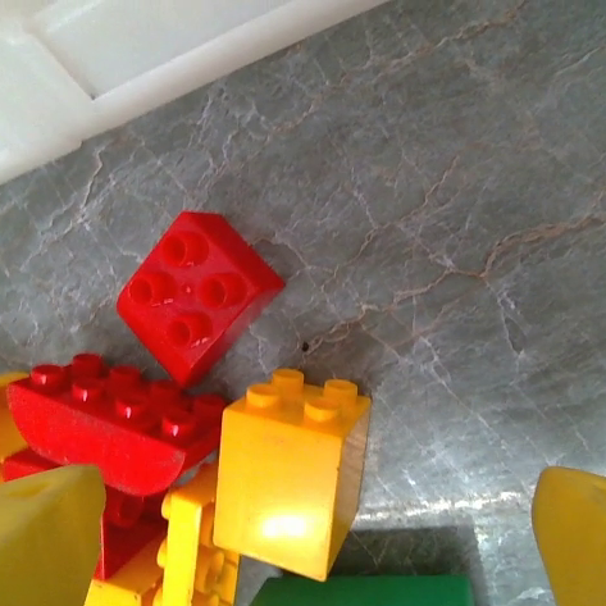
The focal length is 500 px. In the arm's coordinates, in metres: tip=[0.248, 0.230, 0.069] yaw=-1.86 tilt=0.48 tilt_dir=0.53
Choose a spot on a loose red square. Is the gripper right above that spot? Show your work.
Loose red square: pixel (199, 294)
Spot straight below the gripper: (374, 421)
Offset right in the image ≈ -0.047 m
Offset up in the image ≈ 0.032 m
Image right, in the arm's axes = (cos(yaw), sin(yaw)) = (cos(-1.86), sin(-1.86)) = (-0.285, -0.958)
Image up, in the arm's axes = (-sin(yaw), cos(yaw)) = (0.958, -0.285)
Move = offset right × image right + offset up × image up = -0.047 × (-0.285, -0.958) + 0.032 × (0.958, -0.285) = (0.044, 0.036) m
Target = tip + move = (0.248, 0.230) + (0.044, 0.036) = (0.292, 0.266) m
Distance to move = √(0.044² + 0.036²) = 0.057 m
Lined up (within 0.02 m)? 0.057 ≥ 0.02, so no
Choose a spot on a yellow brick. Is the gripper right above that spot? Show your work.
Yellow brick: pixel (290, 468)
Spot straight below the gripper: (374, 421)
Offset right in the image ≈ -0.016 m
Offset up in the image ≈ -0.008 m
Image right, in the arm's axes = (cos(yaw), sin(yaw)) = (cos(-1.86), sin(-1.86)) = (-0.285, -0.958)
Image up, in the arm's axes = (-sin(yaw), cos(yaw)) = (0.958, -0.285)
Move = offset right × image right + offset up × image up = -0.016 × (-0.285, -0.958) + (-0.008) × (0.958, -0.285) = (-0.003, 0.018) m
Target = tip + move = (0.248, 0.230) + (-0.003, 0.018) = (0.245, 0.248) m
Distance to move = √((-0.003)² + 0.018²) = 0.018 m
Lined up (within 0.02 m)? 0.018 < 0.02, so yes
